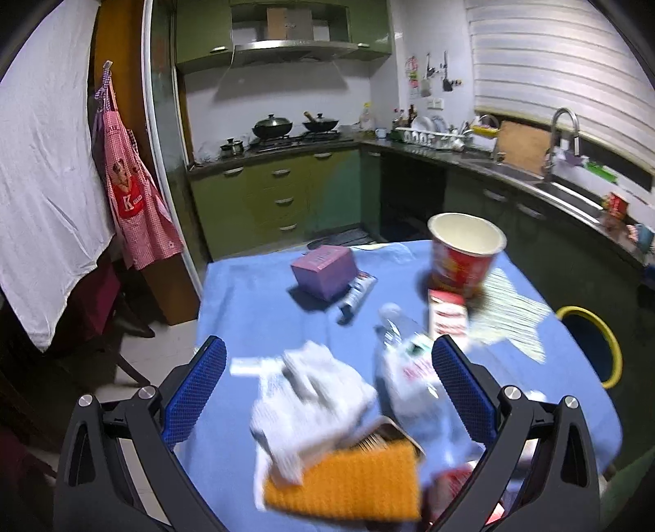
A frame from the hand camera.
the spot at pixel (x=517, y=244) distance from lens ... 0.812 m
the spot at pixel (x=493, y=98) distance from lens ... 1.086 m
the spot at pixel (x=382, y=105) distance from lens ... 1.939 m
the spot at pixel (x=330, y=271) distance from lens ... 0.388 m
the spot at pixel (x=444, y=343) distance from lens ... 0.095 m
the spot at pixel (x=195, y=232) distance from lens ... 1.518 m
